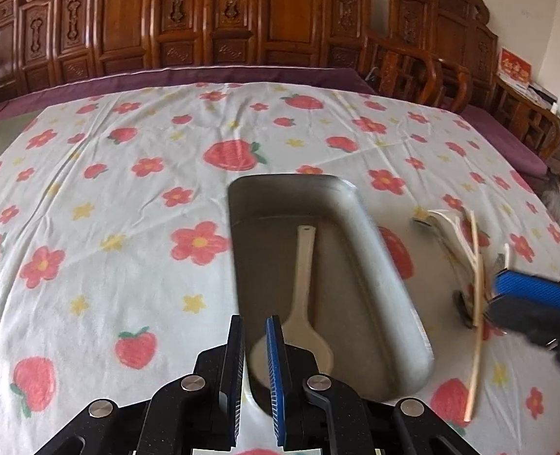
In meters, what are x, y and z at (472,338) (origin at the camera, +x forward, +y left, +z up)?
(0.235, -0.191, -0.102)

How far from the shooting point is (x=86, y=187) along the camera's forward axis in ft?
1.057

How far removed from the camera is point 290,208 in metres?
0.305

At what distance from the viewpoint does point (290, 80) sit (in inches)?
38.23

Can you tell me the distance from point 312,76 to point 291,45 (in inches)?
8.30

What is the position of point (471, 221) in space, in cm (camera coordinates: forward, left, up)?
(34.6, -26.0, 1.2)

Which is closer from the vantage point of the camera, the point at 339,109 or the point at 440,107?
the point at 339,109

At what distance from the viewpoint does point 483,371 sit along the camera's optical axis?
21.0cm

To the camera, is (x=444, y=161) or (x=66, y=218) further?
(x=444, y=161)

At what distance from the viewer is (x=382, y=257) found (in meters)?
0.230

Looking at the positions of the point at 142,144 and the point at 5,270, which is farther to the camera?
the point at 142,144

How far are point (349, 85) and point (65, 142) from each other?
37.59 inches

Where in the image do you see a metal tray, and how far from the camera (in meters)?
(379, 254), 0.235 meters

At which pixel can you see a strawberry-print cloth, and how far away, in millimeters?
(60, 221), 278 millimeters

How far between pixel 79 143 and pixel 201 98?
0.244m

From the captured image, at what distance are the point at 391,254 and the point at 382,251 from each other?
7.7 cm

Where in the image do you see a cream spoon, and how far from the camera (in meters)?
(300, 288), 0.249 meters

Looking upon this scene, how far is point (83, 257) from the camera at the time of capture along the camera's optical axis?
0.249 metres

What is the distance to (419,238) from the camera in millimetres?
320

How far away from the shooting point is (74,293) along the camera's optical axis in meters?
0.220
